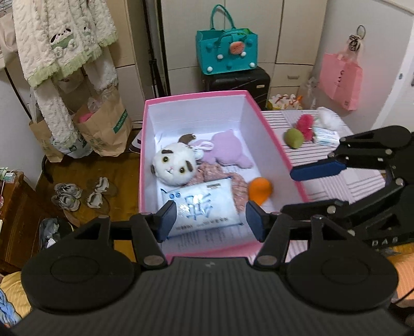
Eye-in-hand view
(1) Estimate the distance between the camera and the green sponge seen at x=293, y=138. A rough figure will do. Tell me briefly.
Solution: Estimated at 0.40 m.
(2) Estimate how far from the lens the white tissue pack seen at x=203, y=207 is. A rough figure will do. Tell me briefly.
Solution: Looks like 0.30 m.
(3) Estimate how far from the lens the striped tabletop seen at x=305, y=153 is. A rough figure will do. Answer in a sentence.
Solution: I'd say 0.41 m.
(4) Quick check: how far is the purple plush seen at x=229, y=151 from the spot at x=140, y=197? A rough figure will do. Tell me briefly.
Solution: About 0.20 m, straight-line.
